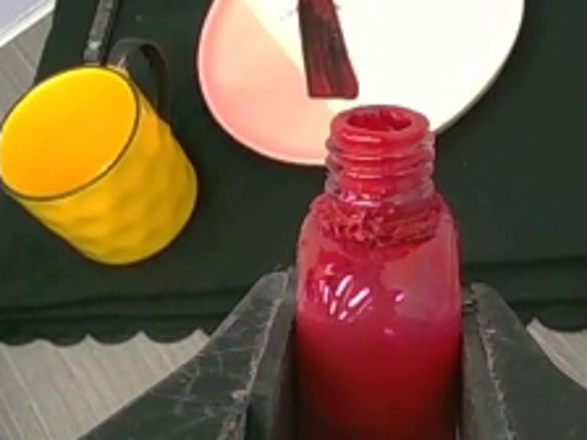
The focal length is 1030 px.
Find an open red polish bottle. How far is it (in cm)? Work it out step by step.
Pixel: (376, 409)
Opposite edges: (294, 324), (462, 324)
Size in pixels = 462 - 294 = 168 px
True size ~ 2.0 cm
Distance from the camera = focal length * true size / size in pixels = 1030 * 2.0 / 168 = 12.3 cm
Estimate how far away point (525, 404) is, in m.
0.097
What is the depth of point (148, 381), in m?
0.567
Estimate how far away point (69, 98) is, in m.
0.567
